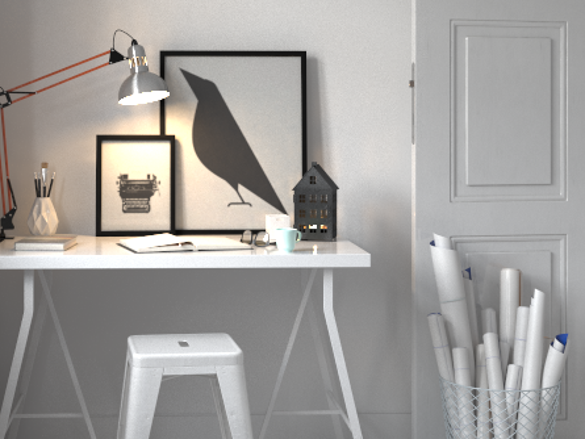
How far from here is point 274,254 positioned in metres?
3.32

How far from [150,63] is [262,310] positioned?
921mm

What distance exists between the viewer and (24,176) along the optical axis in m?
3.88

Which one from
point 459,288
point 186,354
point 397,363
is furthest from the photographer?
point 397,363

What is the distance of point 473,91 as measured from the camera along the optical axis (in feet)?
12.8

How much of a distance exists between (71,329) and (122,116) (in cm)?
74

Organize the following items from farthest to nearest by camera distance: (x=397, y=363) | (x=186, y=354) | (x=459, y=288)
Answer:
(x=397, y=363) → (x=459, y=288) → (x=186, y=354)

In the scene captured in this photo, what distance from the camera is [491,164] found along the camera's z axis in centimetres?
393

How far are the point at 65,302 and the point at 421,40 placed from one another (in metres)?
1.48

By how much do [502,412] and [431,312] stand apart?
17.9 inches

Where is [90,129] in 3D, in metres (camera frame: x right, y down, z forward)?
(-0.68, -0.30, 3.89)

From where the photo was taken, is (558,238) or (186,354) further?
(558,238)

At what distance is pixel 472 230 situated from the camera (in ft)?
12.9

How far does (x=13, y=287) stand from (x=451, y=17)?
172 centimetres

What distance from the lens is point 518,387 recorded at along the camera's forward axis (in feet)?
12.3

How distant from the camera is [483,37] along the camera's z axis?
3892 mm

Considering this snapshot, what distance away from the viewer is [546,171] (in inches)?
157

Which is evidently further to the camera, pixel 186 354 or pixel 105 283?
pixel 105 283

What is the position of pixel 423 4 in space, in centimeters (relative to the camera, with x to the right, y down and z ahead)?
(43, -71, 383)

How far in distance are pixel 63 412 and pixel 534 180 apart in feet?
5.79

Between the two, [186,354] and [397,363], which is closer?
[186,354]

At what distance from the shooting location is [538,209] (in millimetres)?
3994

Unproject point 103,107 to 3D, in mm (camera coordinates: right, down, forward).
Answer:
(-638, -378, 3887)
